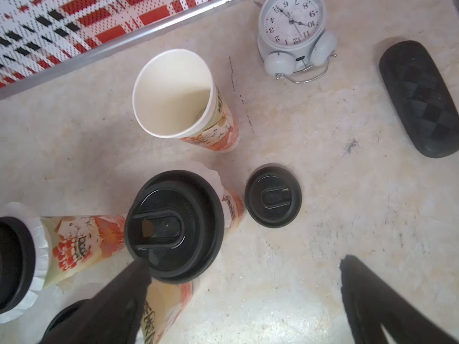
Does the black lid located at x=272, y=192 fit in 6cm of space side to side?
Nope
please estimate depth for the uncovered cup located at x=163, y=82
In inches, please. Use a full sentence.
In this image, the depth of the uncovered cup located at x=163, y=82 is roughly 9.3in.
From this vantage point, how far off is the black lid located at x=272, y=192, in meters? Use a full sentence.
From where the picture was taken, the black lid located at x=272, y=192 is about 0.330m away.
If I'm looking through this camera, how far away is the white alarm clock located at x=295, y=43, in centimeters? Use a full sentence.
The white alarm clock located at x=295, y=43 appears at a camera distance of 32.6cm.
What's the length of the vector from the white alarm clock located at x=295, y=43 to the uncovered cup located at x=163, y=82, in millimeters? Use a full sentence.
The direct distance between the white alarm clock located at x=295, y=43 and the uncovered cup located at x=163, y=82 works out to 210mm.
